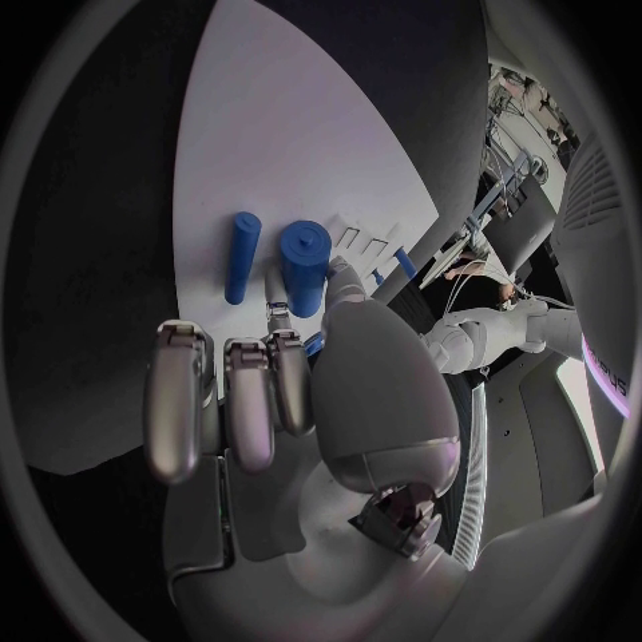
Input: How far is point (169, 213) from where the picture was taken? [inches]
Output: roughly 2.5 in
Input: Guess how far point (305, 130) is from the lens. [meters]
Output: roughly 0.070 m
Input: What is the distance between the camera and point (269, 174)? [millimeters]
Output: roughly 78 mm
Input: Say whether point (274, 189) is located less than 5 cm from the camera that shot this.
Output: no
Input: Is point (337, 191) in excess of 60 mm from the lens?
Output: yes
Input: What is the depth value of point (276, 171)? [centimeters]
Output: roughly 7.9 cm
